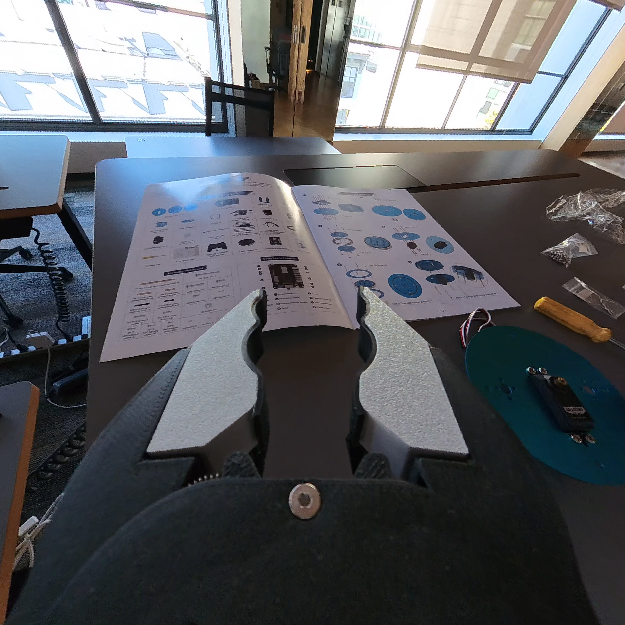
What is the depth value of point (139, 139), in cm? 147.8 centimeters
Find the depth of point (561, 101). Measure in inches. 183.2 inches
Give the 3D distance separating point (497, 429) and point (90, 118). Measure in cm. 367.0 centimeters
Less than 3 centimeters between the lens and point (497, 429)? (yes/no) no
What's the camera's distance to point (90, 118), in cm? 248.3 centimeters
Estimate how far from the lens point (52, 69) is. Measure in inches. 86.4 inches
